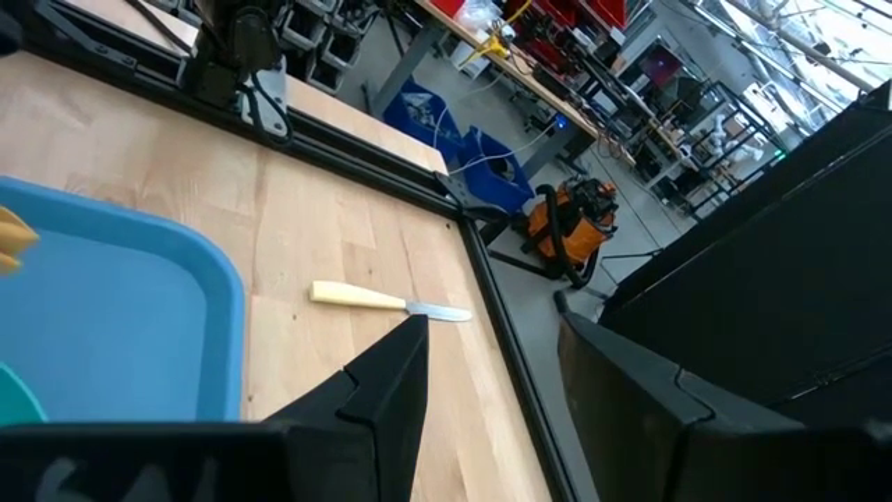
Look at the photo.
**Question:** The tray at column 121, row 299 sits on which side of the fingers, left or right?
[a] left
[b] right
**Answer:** a

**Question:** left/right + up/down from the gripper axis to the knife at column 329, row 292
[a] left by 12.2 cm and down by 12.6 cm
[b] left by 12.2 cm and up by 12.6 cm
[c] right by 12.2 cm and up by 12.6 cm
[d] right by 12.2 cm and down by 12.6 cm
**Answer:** a

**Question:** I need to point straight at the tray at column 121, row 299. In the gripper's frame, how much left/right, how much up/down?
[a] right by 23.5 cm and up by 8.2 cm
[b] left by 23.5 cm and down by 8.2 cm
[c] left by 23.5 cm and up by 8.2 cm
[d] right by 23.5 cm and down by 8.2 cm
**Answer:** b

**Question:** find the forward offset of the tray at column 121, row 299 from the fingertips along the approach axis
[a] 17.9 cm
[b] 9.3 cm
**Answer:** a

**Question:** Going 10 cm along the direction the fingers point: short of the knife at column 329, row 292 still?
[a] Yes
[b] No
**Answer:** a

